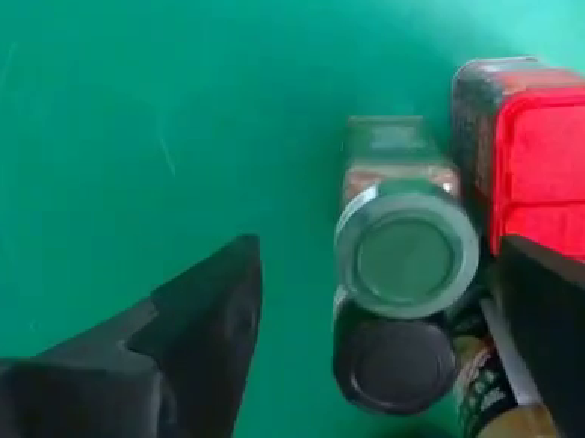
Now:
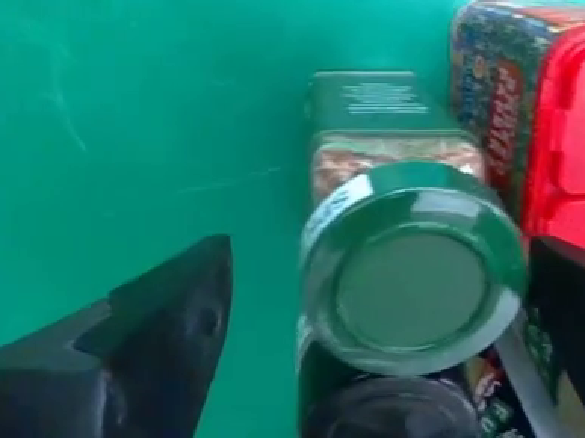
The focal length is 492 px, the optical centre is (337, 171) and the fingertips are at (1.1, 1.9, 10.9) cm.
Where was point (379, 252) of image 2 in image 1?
[382, 233]
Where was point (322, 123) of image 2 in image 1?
[352, 154]
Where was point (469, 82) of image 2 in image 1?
[463, 124]
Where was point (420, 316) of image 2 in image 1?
[411, 277]
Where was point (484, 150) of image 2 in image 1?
[464, 172]
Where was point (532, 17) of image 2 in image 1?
[495, 81]
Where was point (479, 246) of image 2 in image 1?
[445, 230]
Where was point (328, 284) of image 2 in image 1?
[351, 255]
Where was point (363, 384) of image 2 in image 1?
[376, 327]
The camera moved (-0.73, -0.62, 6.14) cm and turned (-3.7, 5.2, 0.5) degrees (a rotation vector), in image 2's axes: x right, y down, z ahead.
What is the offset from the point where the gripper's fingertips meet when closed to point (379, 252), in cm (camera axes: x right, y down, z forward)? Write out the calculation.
In image 1: (382, 233)
Lens distortion: small
Without the rotation = (382, 233) rotated by (3.7, -5.2, -0.5) degrees = (337, 201)
Parallax in y = 201 − 252 = -51 px
Pixels from centre = 201 − 171 = 30 px
Depth = (focal length × move down − pixels from centre × move ahead) ÷ parallax = (492 × (-0.62) − 30 × 6.14) ÷ (-51) = (-305.04 − 184.2) ÷ (-51) = -489.24 ÷ (-51) = 9.6 cm
Right of the camera = (x − centre x) × depth ÷ focal length = (379 − 337) × 9.6 ÷ 492 = 0.8 cm
Down from the camera = (y − centre y) × depth ÷ focal length = (252 − 171) × 9.6 ÷ 492 = 1.6 cm
From the fingertips = (right, down, depth) − fingertips = (0.8, 1.6, 9.6) − (1.1, 1.9, 10.9) = (-0.3, -0.3, -1.3) cm
Would the fingertips close on that exact spot? yes
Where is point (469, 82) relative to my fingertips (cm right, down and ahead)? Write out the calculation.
In image 1: (463, 124)
Lens distortion: small
Without the rotation = (463, 124) rotated by (3.7, -5.2, -0.5) degrees = (417, 92)
Parallax in x = 417 − 469 = -52 px
Pixels from centre = 417 − 337 = 80 px
Depth = (focal length × move right − pixels from centre × move ahead) ÷ parallax = (492 × (-0.73) − 80 × 6.14) ÷ (-52) = (-359.16 − 491.2) ÷ (-52) = -850.36 ÷ (-52) = 16.4 cm
Right of the camera = (x − centre x) × depth ÷ focal length = (469 − 337) × 16.4 ÷ 492 = 4.4 cm
Down from the camera = (y − centre y) × depth ÷ focal length = (82 − 171) × 16.4 ÷ 492 = -3.0 cm
From the fingertips = (right, down, depth) − fingertips = (4.4, -3.0, 16.4) − (1.1, 1.9, 10.9) = (3.3, -4.9, 5.5) cm
Would the fingertips close on that exact spot? no
